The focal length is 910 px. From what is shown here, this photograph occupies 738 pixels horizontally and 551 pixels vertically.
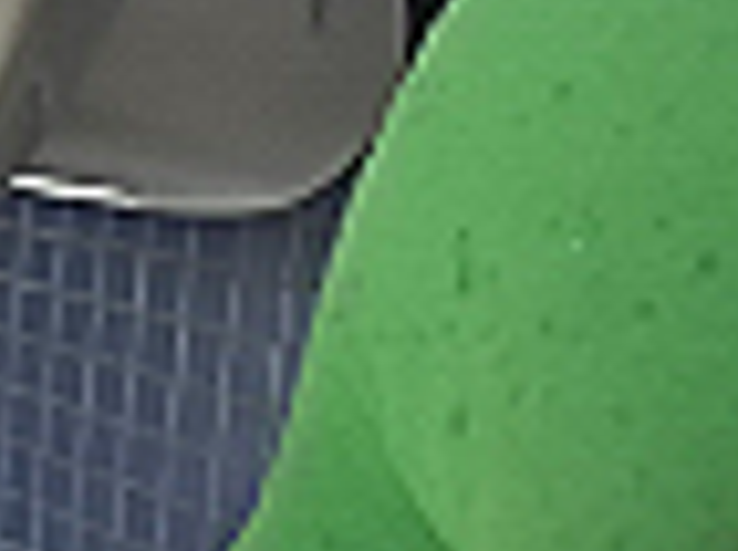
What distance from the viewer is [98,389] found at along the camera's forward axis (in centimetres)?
83.5

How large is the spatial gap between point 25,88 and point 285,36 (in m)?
0.287

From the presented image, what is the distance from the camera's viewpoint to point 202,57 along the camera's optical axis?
21.62 inches

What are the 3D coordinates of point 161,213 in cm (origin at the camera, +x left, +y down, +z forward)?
(17.6, -5.4, 79.3)

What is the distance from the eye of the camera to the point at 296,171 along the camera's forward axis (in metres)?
0.651

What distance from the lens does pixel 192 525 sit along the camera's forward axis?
781 mm

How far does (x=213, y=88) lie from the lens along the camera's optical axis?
1.849ft

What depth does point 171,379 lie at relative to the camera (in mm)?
791

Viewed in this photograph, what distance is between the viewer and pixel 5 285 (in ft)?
2.937

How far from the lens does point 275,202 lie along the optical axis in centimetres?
68.2

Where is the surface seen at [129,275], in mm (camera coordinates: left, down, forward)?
(208, 0, 813)

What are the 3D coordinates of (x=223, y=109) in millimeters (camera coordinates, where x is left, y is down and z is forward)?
(90, -105, 577)

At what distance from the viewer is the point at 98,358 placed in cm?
83.4
